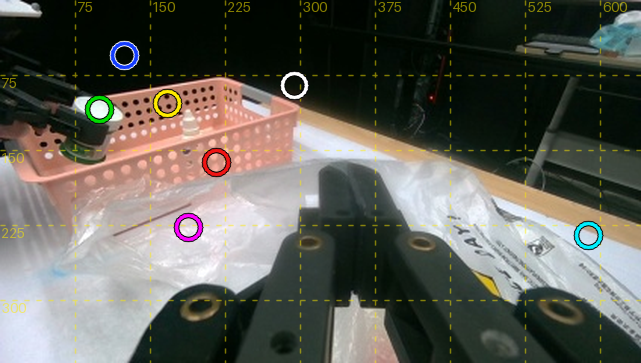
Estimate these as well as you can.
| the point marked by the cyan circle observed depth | 0.347m |
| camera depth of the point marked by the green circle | 0.311m |
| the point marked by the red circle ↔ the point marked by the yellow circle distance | 0.206m |
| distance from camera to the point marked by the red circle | 0.378m |
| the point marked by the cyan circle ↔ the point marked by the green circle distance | 0.514m |
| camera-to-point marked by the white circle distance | 1.521m |
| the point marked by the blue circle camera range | 0.941m |
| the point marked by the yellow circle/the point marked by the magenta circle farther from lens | the point marked by the yellow circle |
